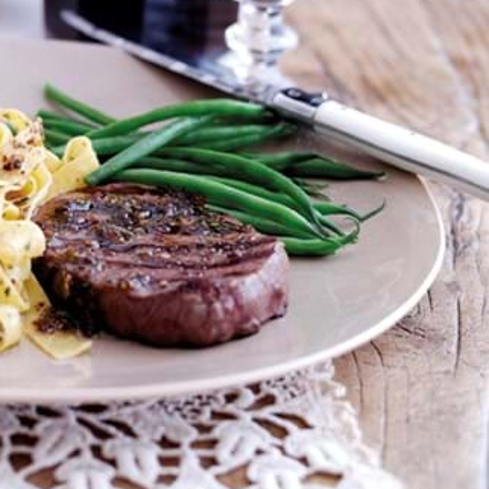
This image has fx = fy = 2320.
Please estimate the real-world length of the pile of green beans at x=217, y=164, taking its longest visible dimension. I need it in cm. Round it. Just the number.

13

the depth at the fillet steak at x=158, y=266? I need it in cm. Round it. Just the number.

77

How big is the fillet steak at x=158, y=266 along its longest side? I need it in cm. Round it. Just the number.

8

